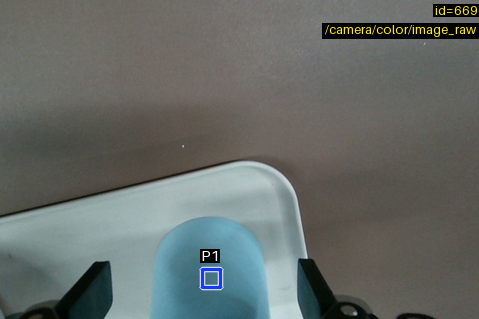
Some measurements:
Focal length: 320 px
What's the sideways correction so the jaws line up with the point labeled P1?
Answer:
right: 0.3 cm
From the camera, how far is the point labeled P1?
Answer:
16.0 cm
